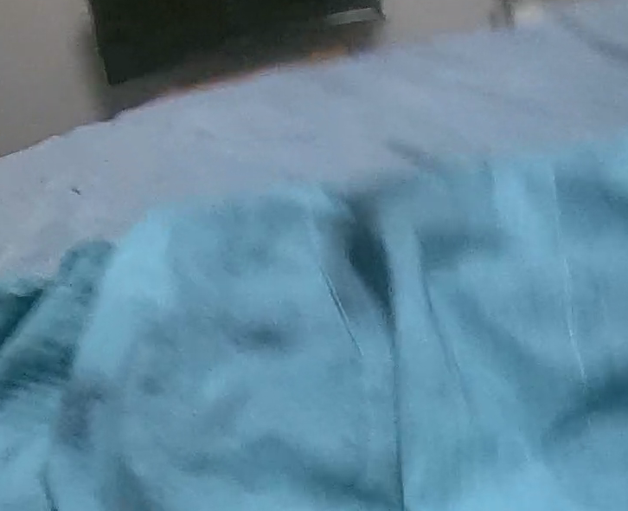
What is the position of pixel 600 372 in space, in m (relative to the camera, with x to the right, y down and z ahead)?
(0.103, 0.040, 0.210)

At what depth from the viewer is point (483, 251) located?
253 mm

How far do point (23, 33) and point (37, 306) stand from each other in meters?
1.804

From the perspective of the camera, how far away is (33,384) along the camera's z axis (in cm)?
28.1

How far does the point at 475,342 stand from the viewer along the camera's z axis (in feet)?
0.721

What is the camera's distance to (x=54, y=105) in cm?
183.6

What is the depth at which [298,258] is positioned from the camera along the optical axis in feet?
0.938

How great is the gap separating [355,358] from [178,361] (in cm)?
6.7

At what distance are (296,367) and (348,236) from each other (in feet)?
0.245

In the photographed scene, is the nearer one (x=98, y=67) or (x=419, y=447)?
(x=419, y=447)

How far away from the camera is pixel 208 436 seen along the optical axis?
20.4 centimetres

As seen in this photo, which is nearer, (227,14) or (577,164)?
(577,164)

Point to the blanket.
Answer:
(264, 135)

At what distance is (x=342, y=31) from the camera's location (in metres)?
1.660

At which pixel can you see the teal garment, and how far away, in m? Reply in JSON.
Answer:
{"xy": [463, 361], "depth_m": 0.214}

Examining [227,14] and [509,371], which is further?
[227,14]

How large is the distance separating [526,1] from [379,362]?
165.1cm

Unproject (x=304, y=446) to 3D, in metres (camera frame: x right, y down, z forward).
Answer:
(-0.004, 0.061, 0.200)

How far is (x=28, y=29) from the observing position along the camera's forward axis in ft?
5.722
